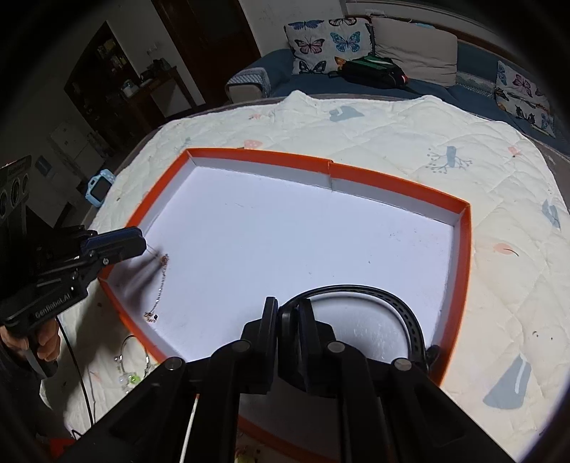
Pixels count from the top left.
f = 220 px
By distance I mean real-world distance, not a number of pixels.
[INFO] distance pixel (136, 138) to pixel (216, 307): 357.1 cm
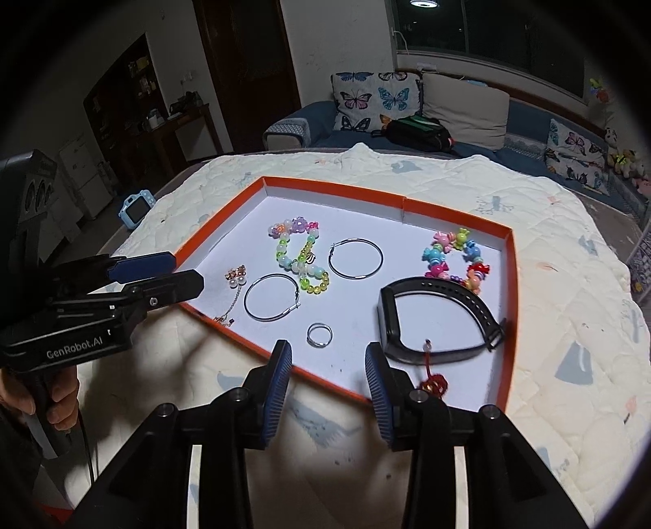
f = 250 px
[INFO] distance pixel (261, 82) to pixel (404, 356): 242.3 cm
